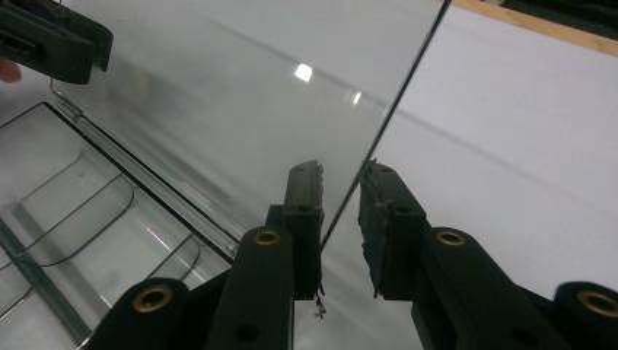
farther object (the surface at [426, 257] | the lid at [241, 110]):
lid at [241, 110]
